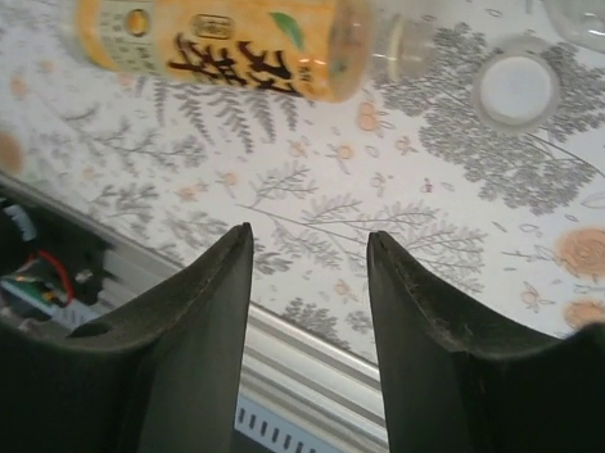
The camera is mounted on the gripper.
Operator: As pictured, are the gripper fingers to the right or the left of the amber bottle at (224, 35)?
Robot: right
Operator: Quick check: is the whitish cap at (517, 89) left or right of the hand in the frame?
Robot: right
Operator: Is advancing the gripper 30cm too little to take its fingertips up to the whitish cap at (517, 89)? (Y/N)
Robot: N
